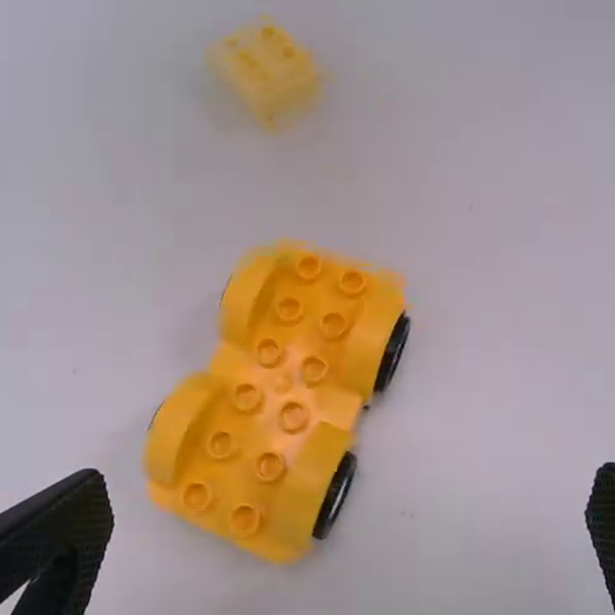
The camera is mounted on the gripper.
Hey, if I nudge the gripper 200 mm forward, are the fingertips going to end up short of the pale block at x=267, y=72? Answer: nope
Is the direct distance between the studs and the gripper's fingertips over 30 mm? Answer: yep
To reach the studs, which vertical direction in the picture must the pale block at x=267, y=72 travel? Answer: down
Tell me: does a rightward step of the gripper take it toward the pale block at x=267, y=72? Answer: nope
